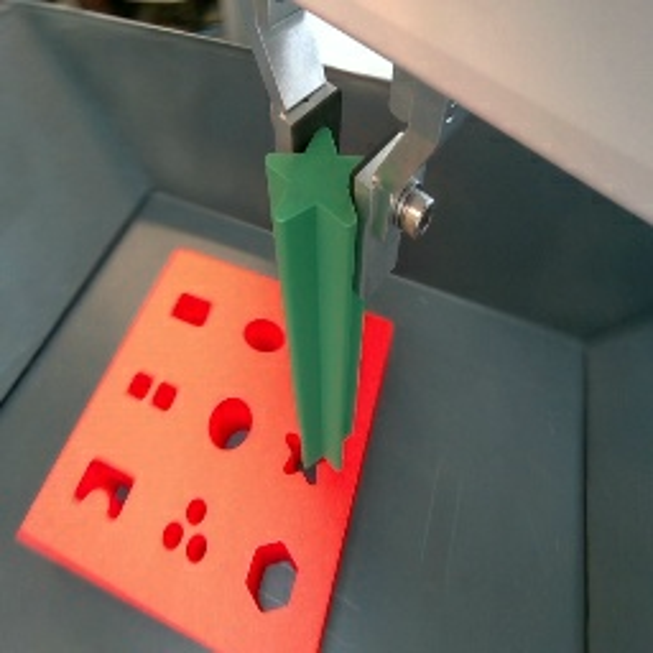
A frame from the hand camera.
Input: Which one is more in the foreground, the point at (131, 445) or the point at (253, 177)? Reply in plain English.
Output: Comparing the point at (131, 445) with the point at (253, 177), the nearer to the camera is the point at (131, 445).
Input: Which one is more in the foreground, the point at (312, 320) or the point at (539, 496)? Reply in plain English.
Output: Comparing the point at (312, 320) with the point at (539, 496), the nearer to the camera is the point at (312, 320).
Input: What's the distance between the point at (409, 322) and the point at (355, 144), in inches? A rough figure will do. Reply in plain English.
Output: The distance separating the point at (409, 322) and the point at (355, 144) is roughly 6 in.
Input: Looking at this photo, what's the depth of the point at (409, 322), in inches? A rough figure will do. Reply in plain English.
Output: The camera sees the point at (409, 322) at a depth of 17 in.
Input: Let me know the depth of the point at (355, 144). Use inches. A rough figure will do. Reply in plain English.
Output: The distance between the lens and the point at (355, 144) is 15 in.
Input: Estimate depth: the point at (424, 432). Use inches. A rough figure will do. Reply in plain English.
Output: The photo places the point at (424, 432) at a depth of 14 in.
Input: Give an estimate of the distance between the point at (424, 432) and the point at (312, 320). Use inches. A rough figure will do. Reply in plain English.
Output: The Euclidean distance from the point at (424, 432) to the point at (312, 320) measures 10 in.
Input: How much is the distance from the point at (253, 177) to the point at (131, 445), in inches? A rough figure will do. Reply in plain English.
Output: Measured in 3D, the distance from the point at (253, 177) to the point at (131, 445) is 10 in.
